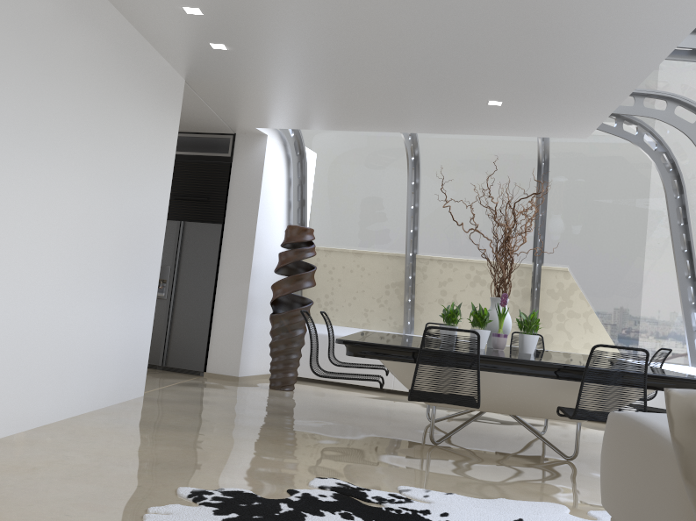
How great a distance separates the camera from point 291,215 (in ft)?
32.5

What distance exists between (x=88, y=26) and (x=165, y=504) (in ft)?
10.5

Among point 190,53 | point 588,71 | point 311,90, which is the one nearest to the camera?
point 588,71

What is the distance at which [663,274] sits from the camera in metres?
8.80

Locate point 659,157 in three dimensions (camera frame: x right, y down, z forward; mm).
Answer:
(3377, -1117, 8318)

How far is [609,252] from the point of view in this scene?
8959 mm

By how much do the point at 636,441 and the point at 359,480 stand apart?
3.54 m

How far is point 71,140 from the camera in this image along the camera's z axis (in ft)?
16.7

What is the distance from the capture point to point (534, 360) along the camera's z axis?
500cm

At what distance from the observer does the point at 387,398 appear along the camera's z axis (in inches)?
350

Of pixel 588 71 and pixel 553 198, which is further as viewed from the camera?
pixel 553 198

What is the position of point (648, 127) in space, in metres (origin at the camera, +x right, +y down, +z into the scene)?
(3.18, -1.41, 8.12)

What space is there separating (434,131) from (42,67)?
4.40 meters

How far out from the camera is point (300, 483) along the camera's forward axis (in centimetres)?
424

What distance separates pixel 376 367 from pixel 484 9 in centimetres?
345

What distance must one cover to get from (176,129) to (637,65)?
4000 mm

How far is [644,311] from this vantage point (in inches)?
352

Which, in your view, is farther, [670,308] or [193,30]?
[670,308]

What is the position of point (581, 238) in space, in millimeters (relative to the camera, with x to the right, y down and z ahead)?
(2735, -262, 9037)

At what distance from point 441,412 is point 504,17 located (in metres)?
4.48

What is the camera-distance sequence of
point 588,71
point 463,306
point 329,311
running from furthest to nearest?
1. point 329,311
2. point 463,306
3. point 588,71

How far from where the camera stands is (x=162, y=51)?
6.41 meters

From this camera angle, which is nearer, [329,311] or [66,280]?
[66,280]
